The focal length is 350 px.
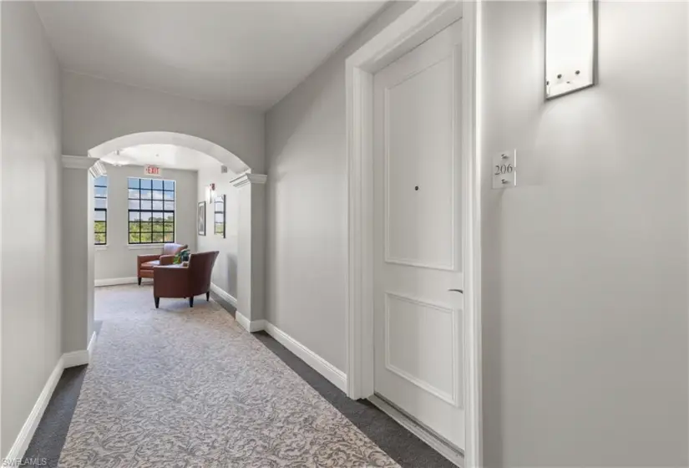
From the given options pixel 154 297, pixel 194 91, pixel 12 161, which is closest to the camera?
pixel 12 161

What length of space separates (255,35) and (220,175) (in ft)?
14.8

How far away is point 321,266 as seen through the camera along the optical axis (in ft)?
10.2

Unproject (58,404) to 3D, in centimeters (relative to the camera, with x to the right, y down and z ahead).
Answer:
(-200, 119, 248)

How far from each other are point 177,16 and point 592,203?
8.76 feet

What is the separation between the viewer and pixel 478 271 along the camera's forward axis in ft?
5.17

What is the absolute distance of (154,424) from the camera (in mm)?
2219

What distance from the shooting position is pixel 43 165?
2461mm

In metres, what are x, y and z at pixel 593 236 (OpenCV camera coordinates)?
(0.86, 0.01, 1.22)

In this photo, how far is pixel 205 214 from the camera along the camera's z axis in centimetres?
774

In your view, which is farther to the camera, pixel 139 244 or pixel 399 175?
pixel 139 244

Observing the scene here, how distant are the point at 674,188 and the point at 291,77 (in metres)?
3.05

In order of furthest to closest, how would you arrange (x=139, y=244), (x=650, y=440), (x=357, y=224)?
(x=139, y=244), (x=357, y=224), (x=650, y=440)

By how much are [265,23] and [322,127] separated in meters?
0.87

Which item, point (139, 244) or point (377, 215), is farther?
point (139, 244)

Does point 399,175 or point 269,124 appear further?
point 269,124

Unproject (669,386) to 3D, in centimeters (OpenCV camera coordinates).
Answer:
(97, 46, 106)

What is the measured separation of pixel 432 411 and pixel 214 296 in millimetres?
5255

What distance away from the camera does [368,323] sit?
8.48 feet

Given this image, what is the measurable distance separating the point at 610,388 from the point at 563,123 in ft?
3.07

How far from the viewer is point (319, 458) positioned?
6.24 feet

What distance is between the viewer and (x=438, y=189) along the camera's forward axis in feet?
6.77

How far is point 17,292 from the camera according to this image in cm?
189
